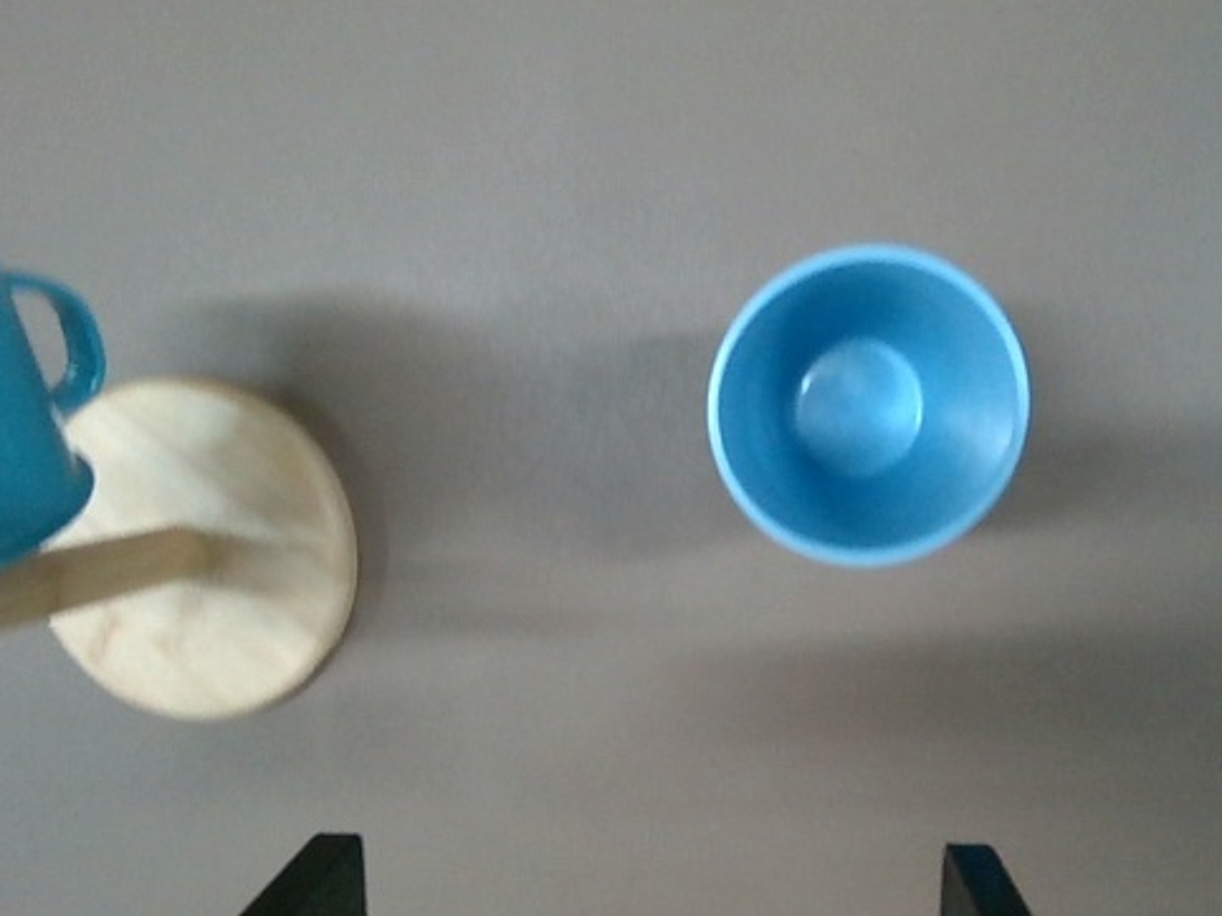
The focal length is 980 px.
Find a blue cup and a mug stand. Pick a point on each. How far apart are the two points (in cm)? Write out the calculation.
Blue cup: at (869, 388), depth ≈ 34.2 cm
Mug stand: at (193, 590), depth ≈ 36.9 cm
Offset across the image ≈ 26.1 cm
Depth offset = 36.9 - 34.2 = 2.7 cm
Total distance = sqrt(offset across the image^2 + depth offset^2) = sqrt(26.1^2 + 2.7^2) = 26.2 cm
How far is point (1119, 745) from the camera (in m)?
0.349
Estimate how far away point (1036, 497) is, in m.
0.342
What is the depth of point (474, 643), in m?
0.371
